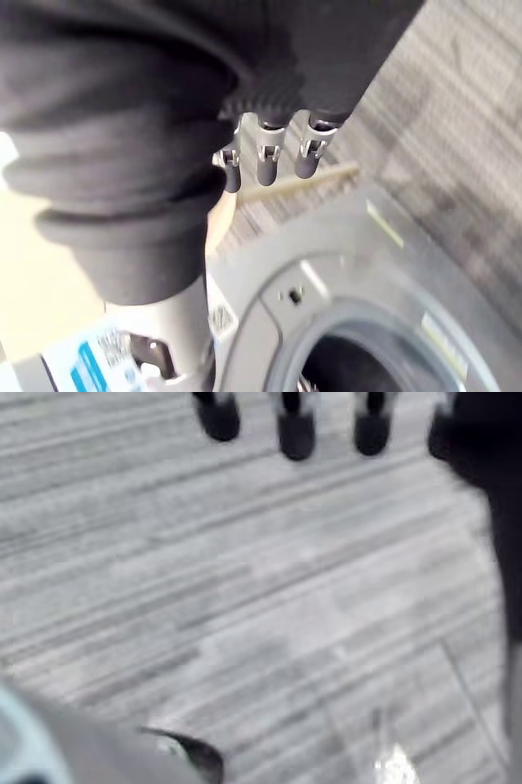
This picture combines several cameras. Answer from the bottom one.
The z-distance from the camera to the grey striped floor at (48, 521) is 22 in.
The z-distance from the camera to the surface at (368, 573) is 24 in.
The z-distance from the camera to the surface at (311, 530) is 24 in.
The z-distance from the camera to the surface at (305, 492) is 24 in.
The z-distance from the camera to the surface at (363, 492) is 25 in.
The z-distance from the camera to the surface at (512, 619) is 4 in.
